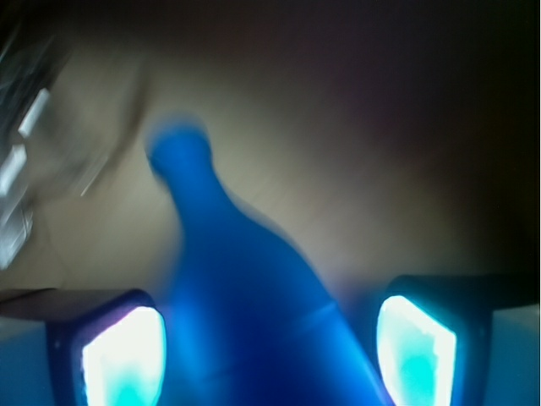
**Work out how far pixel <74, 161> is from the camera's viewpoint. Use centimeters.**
8.4 cm

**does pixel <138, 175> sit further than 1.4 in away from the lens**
yes

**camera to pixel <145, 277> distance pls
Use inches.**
3.3 in

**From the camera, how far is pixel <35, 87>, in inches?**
3.3 in

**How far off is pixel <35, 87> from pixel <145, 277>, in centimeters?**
7.2 cm

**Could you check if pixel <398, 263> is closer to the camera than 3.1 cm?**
no

